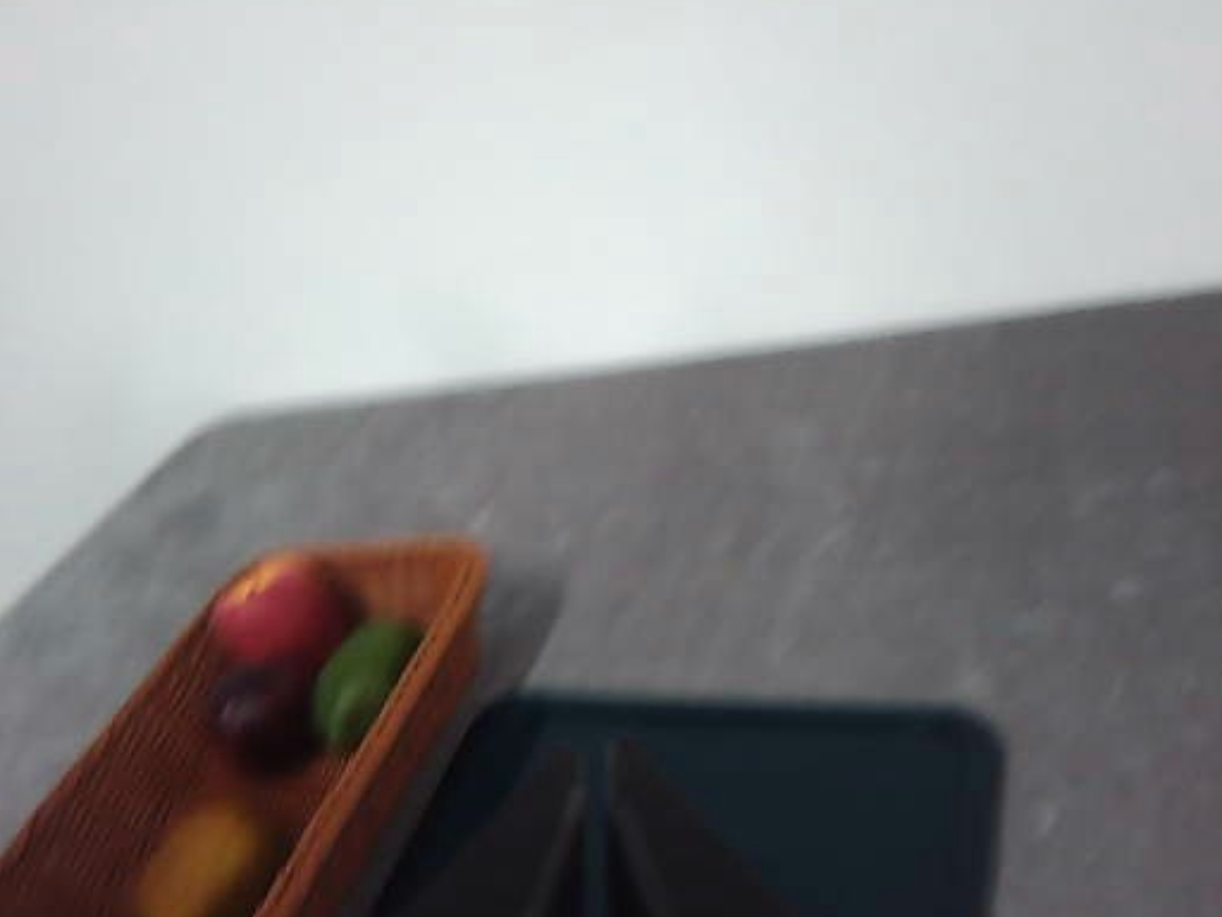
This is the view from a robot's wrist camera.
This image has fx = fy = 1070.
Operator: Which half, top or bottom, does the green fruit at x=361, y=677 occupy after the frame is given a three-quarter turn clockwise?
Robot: bottom
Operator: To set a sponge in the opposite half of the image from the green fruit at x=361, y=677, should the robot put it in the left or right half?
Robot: right
